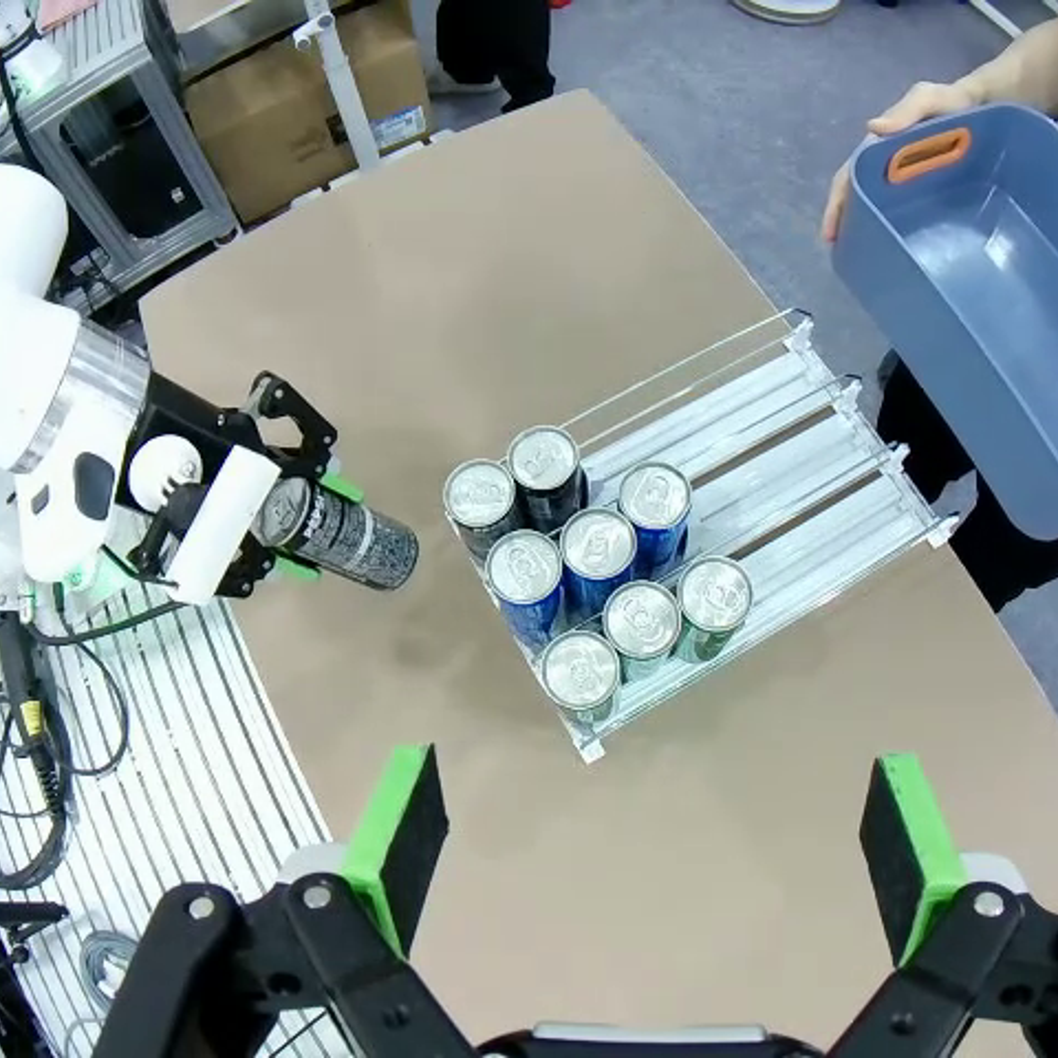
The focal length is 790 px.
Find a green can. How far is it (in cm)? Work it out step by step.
Position in the image: (717, 594)
Edges: (681, 609), (747, 611)
Size in the image = √((747 − 681)² + (611 − 609)²) = 66 px
Real size ≈ 4.4 cm
Distance from the camera = focal length × real size / size in the image = 790 × 4.4 / 66 = 52.7 cm
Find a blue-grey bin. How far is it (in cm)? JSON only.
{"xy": [1041, 314], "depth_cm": 52.7}
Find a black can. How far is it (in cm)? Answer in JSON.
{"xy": [329, 530], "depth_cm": 47.2}
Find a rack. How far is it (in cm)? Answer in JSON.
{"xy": [805, 497], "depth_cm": 69.4}
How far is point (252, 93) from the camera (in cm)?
152.5
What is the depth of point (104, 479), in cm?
31.3
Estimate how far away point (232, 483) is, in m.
0.322
